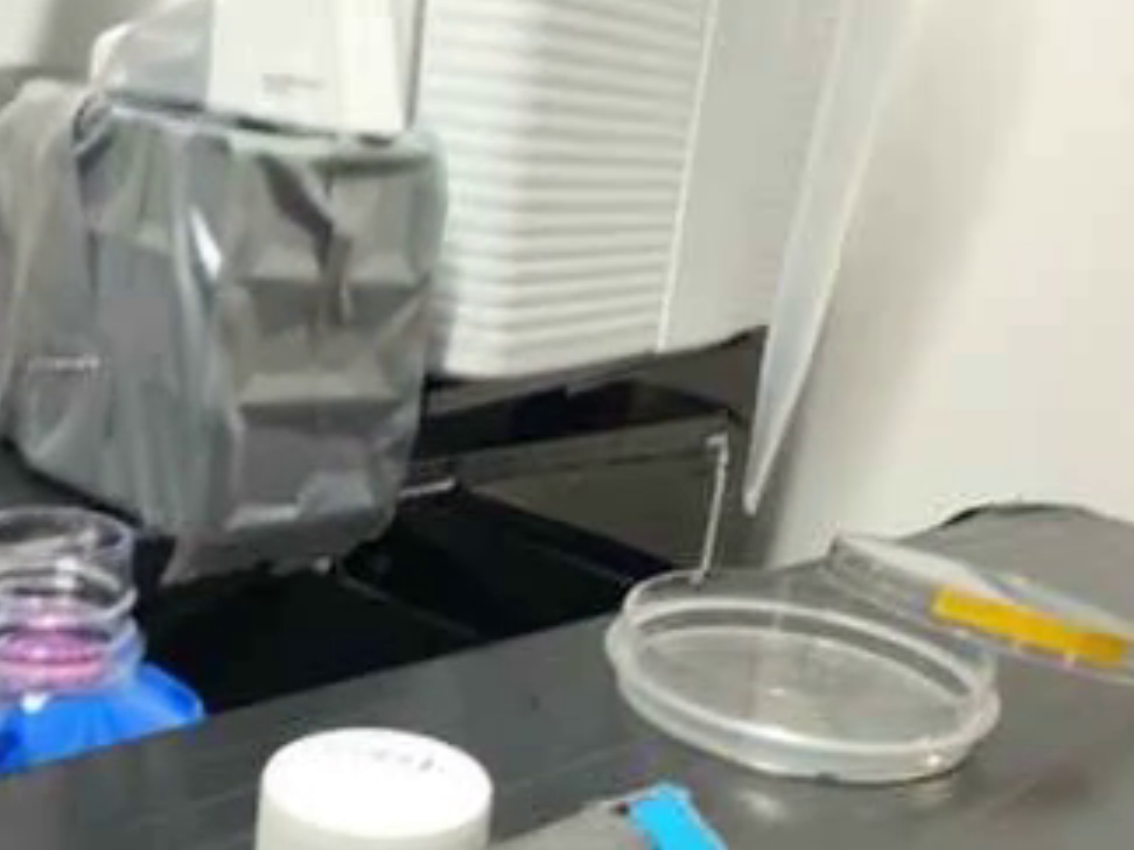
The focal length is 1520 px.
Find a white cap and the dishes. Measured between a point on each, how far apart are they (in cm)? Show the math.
White cap: pixel (369, 823), depth: about 24.3 cm
Dishes: pixel (803, 666), depth: about 39.1 cm
Difference across the image: about 10.1 cm
Depth difference = 39.1 - 24.3 = 14.8 cm
Total distance = sqrt(difference across the image^2 + depth difference^2) = sqrt(10.1^2 + 14.8^2) = 17.9 cm
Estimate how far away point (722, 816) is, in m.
0.32
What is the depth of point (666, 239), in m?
0.56
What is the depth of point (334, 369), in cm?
44.7
